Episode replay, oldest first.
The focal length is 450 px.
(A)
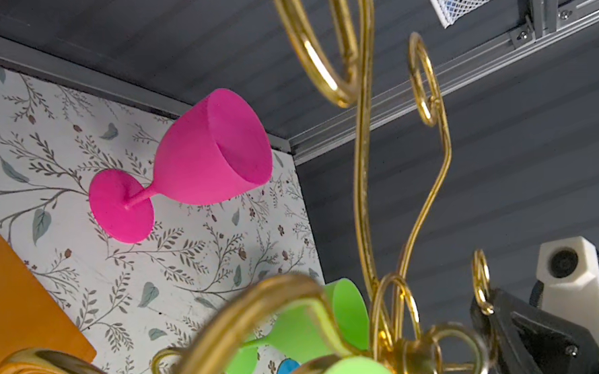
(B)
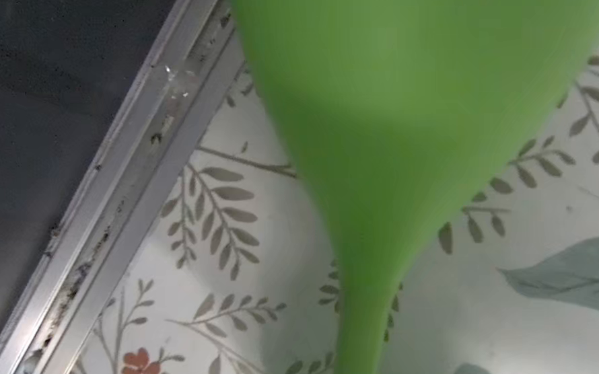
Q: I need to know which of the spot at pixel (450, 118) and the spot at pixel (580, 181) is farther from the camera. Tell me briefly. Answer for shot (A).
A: The spot at pixel (450, 118).
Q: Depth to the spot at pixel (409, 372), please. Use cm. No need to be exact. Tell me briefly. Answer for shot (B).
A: Estimated at 12 centimeters.
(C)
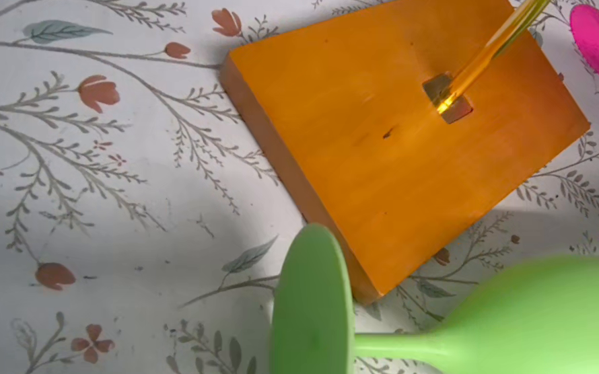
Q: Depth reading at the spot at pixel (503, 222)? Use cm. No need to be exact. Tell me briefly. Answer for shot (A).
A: Close to 72 centimeters.
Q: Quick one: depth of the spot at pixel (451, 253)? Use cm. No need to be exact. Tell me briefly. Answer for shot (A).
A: 75 centimeters, roughly.
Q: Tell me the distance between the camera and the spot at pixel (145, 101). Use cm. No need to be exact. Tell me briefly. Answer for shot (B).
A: Somewhere near 19 centimeters.
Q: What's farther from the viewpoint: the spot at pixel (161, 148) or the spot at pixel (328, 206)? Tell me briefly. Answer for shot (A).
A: The spot at pixel (328, 206), by depth.
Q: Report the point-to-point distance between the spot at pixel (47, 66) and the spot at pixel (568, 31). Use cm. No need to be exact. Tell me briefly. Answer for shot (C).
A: Around 37 centimeters, point to point.
